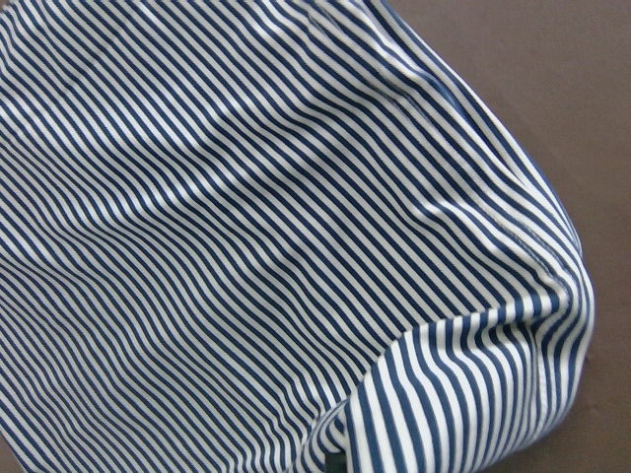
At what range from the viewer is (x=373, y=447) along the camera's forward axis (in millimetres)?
165

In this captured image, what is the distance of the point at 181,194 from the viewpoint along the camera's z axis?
0.865 ft

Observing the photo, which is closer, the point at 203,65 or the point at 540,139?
the point at 540,139

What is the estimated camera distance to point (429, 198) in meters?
0.236

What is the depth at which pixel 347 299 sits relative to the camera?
9.83 inches

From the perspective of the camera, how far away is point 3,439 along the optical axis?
299 millimetres

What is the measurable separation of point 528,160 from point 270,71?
5.59 inches

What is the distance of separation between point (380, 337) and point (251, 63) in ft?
0.547

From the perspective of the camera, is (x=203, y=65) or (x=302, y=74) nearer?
(x=302, y=74)

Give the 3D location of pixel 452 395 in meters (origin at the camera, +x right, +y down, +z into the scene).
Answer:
(0.053, 0.063, 0.180)

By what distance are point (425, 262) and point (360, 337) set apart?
0.175ft

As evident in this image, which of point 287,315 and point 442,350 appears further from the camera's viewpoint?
point 287,315

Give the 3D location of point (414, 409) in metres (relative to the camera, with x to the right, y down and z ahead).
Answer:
(0.037, 0.066, 0.172)

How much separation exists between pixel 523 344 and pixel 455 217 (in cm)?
6.7

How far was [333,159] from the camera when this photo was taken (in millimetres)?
246

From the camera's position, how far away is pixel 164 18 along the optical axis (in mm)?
266

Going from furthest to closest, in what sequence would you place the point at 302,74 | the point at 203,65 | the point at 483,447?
the point at 203,65 > the point at 302,74 > the point at 483,447

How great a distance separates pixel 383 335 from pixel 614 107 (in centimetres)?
15.8

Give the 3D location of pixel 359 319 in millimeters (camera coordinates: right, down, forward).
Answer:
(23, 46, 248)

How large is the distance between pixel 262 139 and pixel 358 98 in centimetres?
5.7

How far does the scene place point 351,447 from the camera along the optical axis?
6.61 inches

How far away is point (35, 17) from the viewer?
0.278 meters

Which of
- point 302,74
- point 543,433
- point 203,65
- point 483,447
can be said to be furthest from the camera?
point 203,65
